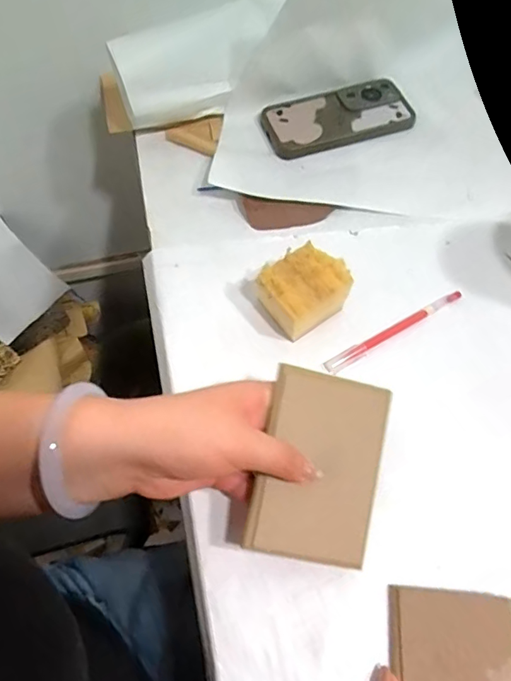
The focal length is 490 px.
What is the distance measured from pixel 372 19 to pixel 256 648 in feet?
1.966

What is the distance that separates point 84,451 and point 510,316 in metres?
0.371

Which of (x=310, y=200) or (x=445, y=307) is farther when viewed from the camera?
(x=310, y=200)

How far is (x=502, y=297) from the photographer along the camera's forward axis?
1.476ft

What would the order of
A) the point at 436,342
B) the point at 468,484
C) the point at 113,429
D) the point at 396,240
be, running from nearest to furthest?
the point at 113,429
the point at 468,484
the point at 436,342
the point at 396,240

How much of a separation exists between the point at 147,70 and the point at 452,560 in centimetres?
54.9

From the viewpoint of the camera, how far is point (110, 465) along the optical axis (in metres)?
0.295

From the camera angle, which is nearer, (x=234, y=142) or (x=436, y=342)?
(x=436, y=342)

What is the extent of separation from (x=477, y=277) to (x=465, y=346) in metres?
0.074

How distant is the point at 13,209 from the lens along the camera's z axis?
2.344 feet

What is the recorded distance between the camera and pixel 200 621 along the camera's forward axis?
0.334 metres

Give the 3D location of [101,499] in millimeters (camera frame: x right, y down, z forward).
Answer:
(-99, 102, 317)

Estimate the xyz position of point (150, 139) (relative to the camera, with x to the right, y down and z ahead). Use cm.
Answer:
(-11.9, -22.7, 55.8)

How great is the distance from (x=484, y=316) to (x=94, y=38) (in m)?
0.445

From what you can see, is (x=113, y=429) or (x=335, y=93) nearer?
(x=113, y=429)

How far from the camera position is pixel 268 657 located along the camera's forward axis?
1.054 ft

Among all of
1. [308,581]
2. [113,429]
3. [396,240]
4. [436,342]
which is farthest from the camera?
[396,240]

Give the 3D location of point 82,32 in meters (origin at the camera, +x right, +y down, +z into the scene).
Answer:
(-0.158, -0.283, 0.452)

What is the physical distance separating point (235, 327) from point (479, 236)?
25.9cm

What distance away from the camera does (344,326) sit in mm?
435

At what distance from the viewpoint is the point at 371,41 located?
55.1 centimetres

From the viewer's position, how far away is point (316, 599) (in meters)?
0.335

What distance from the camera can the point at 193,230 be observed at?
19.21 inches
